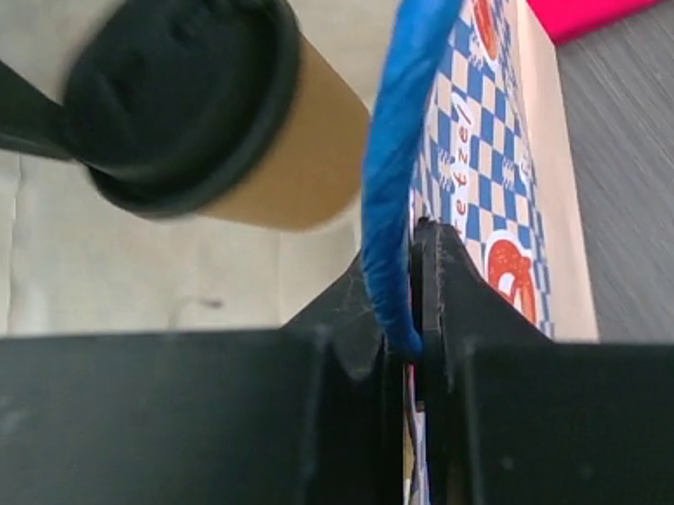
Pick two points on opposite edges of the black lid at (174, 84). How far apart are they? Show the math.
True size ≈ 7.9 cm
Edge pixels: (70, 138), (287, 26)
Size in pixels = √((287 − 70)² + (138 − 26)²) = 244 px
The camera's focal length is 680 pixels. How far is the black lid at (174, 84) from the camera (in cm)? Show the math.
Distance from the camera = focal length × true size ÷ size in pixels = 680 × 7.9 ÷ 244 = 22.0 cm
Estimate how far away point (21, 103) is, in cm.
20.8
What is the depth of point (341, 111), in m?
0.239
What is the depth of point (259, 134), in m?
0.198
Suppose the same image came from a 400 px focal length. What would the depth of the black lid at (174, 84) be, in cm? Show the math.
Distance from the camera = focal length × true size ÷ size in pixels = 400 × 7.9 ÷ 244 = 13.0 cm
